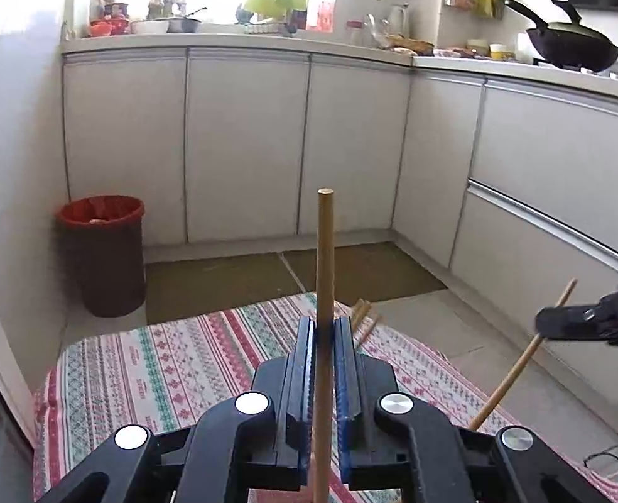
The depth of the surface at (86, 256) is 887 mm.
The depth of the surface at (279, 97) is 1132 mm.
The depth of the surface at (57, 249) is 879 mm.
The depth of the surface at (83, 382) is 454 mm.
